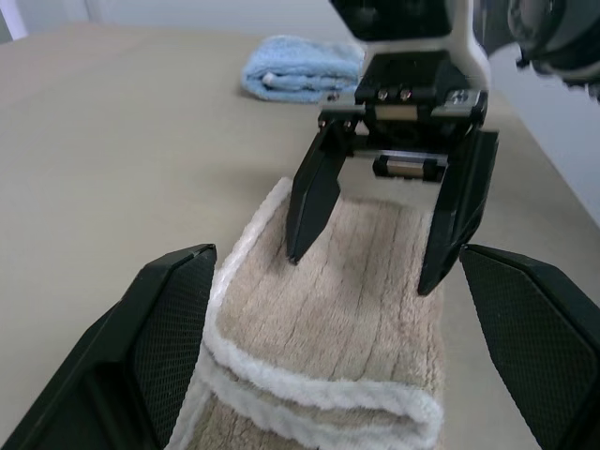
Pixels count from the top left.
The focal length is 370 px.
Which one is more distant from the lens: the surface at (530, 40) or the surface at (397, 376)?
The surface at (530, 40).
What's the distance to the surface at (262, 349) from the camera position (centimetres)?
16.0 cm.
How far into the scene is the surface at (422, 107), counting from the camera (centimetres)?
15.7 cm.
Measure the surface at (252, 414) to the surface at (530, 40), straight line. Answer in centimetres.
24.9 cm.
